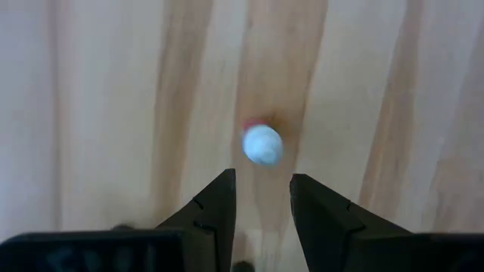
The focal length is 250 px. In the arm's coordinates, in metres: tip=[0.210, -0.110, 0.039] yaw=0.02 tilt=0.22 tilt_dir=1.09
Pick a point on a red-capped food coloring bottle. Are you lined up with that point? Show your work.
Red-capped food coloring bottle: at (262, 140)
Spot straight below the gripper: (254, 159)
Error right in the image ≈ 0.000 m
Error up in the image ≈ 0.016 m
Image right, in the arm's axes = (cos(yaw), sin(yaw)) = (cos(0.02), sin(0.02)) = (1.000, 0.020)
Image up, in the arm's axes = (-sin(yaw), cos(yaw)) = (-0.020, 1.000)
Move = error right × image right + error up × image up = 0.000 × (1.000, 0.020) + 0.016 × (-0.020, 1.000) = (0.000, 0.016) m
New position = tip + move = (0.210, -0.110) + (0.000, 0.016) = (0.210, -0.094) m
Distance to move = √(0.000² + 0.016²) = 0.016 m
Lined up (within 0.02 m)? 0.016 < 0.02, so yes
